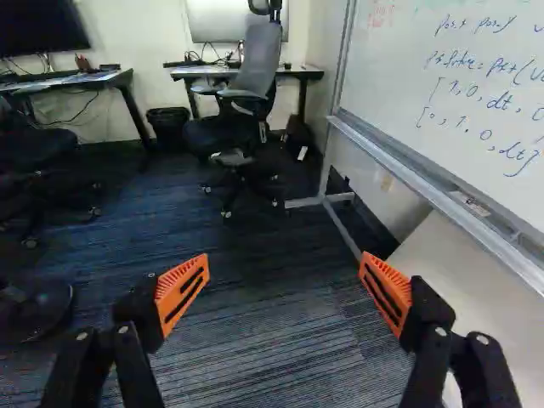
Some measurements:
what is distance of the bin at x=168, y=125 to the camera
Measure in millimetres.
It's about 1984 millimetres away.
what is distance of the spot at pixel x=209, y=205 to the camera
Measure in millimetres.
It's about 1549 millimetres away.
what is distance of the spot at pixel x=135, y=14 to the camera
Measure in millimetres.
It's about 1570 millimetres away.
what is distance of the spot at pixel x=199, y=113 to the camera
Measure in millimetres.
It's about 2158 millimetres away.
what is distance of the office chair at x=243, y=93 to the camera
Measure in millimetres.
It's about 942 millimetres away.
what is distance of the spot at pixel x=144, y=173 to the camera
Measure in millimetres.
It's about 1866 millimetres away.
